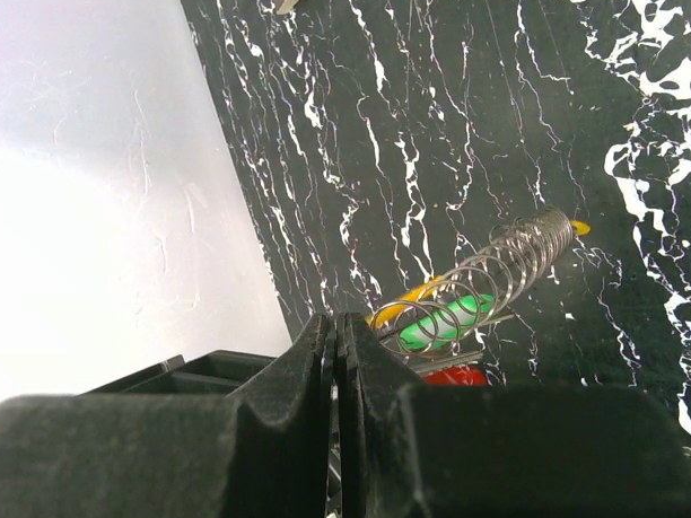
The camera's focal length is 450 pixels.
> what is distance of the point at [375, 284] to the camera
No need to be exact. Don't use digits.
fifty-three centimetres
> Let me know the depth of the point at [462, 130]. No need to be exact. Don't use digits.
thirty-seven centimetres
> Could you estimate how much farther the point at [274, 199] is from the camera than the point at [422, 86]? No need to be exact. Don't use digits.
twenty-seven centimetres
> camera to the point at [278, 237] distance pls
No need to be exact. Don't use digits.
sixty-nine centimetres
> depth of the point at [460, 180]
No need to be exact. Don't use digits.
thirty-nine centimetres
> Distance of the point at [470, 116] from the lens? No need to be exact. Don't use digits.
thirty-six centimetres
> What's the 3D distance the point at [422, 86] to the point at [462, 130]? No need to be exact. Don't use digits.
six centimetres
